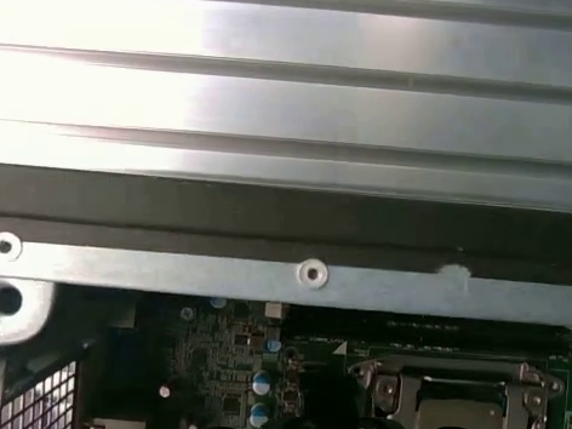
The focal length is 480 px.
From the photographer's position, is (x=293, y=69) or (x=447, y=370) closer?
(x=447, y=370)

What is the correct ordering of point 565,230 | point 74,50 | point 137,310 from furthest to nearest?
point 74,50
point 137,310
point 565,230

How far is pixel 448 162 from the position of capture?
251 mm

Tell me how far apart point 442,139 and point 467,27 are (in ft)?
0.203

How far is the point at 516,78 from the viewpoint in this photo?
0.818 ft

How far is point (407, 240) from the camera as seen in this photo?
78 millimetres

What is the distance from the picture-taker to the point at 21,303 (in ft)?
0.272

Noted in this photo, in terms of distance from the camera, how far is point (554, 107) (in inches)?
9.81

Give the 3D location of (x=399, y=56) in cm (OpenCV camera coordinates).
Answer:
(6.0, -8.3, 25.0)

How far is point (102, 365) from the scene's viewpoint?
212mm

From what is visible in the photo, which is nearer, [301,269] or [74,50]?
[301,269]

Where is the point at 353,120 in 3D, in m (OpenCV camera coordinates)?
(0.035, -0.049, 0.250)

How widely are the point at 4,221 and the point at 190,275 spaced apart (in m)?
0.032

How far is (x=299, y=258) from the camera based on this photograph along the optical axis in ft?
0.259

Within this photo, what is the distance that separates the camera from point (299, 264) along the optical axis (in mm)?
79

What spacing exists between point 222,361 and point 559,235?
0.182m

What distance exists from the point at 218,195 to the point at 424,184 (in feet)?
0.628
